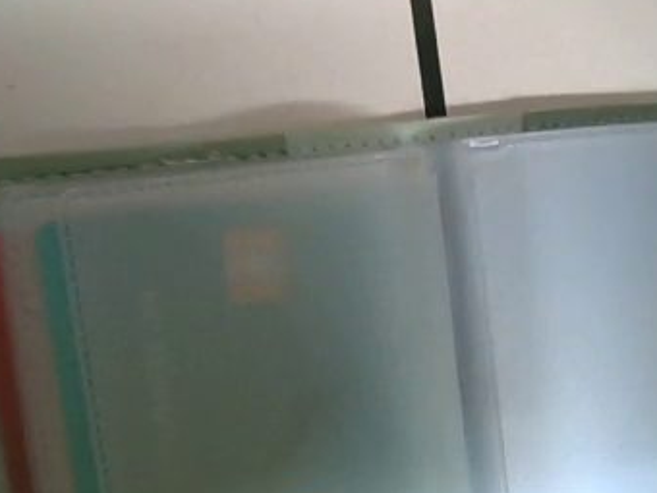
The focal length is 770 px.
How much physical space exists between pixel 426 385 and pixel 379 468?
1.6cm

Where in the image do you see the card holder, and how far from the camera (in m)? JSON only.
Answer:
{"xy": [397, 374], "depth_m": 0.125}

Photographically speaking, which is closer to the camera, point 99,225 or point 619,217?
point 99,225

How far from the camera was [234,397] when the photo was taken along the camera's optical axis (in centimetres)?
12.0

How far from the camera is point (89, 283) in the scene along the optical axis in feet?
0.379

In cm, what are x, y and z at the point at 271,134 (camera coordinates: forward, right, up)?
(12.3, -0.9, 1.8)

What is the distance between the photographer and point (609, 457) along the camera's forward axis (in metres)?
0.138

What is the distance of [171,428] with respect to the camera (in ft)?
0.389

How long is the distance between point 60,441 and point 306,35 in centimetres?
7.1

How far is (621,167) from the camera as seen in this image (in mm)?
138

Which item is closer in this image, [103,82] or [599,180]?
[103,82]

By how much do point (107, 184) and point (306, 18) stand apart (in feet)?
0.132

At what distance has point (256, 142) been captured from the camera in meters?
0.122

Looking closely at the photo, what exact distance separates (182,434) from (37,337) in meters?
0.025

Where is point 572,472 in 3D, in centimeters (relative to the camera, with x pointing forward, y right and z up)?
(13.6, 4.5, -4.2)

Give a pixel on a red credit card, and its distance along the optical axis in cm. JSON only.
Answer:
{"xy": [4, 387], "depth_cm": 11.3}

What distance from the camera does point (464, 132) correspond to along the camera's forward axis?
13.2 cm

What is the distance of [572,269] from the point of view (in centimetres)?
13.5
